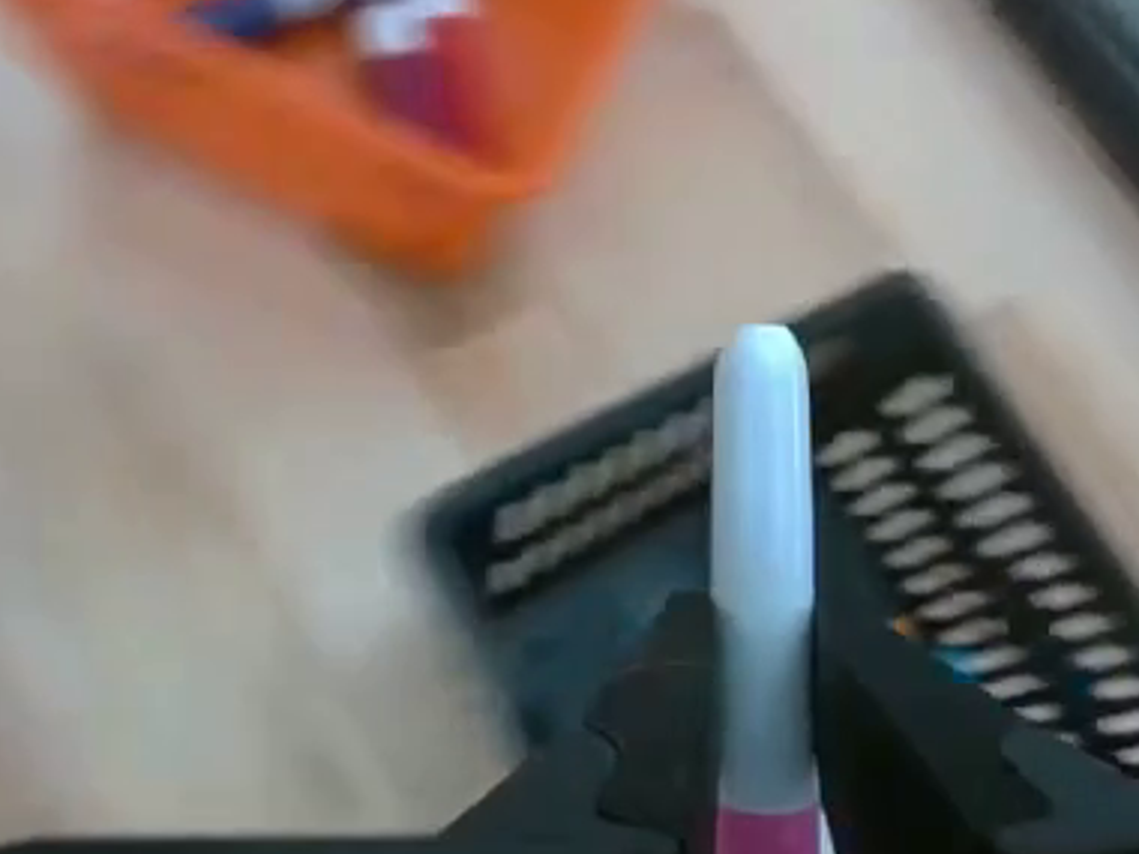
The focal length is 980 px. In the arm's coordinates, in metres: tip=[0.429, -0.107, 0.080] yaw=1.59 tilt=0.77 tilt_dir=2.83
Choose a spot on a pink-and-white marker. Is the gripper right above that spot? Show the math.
Pink-and-white marker: at (759, 513)
Spot straight below the gripper: (764, 629)
Error right in the picture ≈ -0.004 m
Error up in the picture ≈ 0.011 m
Picture right, in the arm's axes = (cos(yaw), sin(yaw)) = (cos(1.59), sin(1.59)) = (-0.019, 1.000)
Picture up, in the arm's axes = (-sin(yaw), cos(yaw)) = (-1.000, -0.019)
Move = error right · picture right + error up · picture up = -0.004 · (-0.019, 1.000) + 0.011 · (-1.000, -0.019) = (-0.011, -0.004) m
Target = tip + move = (0.429, -0.107) + (-0.011, -0.004) = (0.418, -0.111) m
Length of the move = √((-0.011)² + (-0.004)²) = 0.012 m
Lined up (within 0.02 m)? 0.012 < 0.02, so yes
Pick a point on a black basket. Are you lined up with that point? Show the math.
Black basket: at (966, 606)
Spot straight below the gripper: (764, 629)
Error right in the picture ≈ 0.077 m
Error up in the picture ≈ 0.024 m
Picture right, in the arm's axes = (cos(yaw), sin(yaw)) = (cos(1.59), sin(1.59)) = (-0.019, 1.000)
Picture up, in the arm's axes = (-sin(yaw), cos(yaw)) = (-1.000, -0.019)
Move = error right · picture right + error up · picture up = 0.077 · (-0.019, 1.000) + 0.024 · (-1.000, -0.019) = (-0.025, 0.077) m
Target = tip + move = (0.429, -0.107) + (-0.025, 0.077) = (0.404, -0.030) m
Length of the move = √((-0.025)² + 0.077²) = 0.081 m
Lined up (within 0.02 m)? 0.081 ≥ 0.02, so no
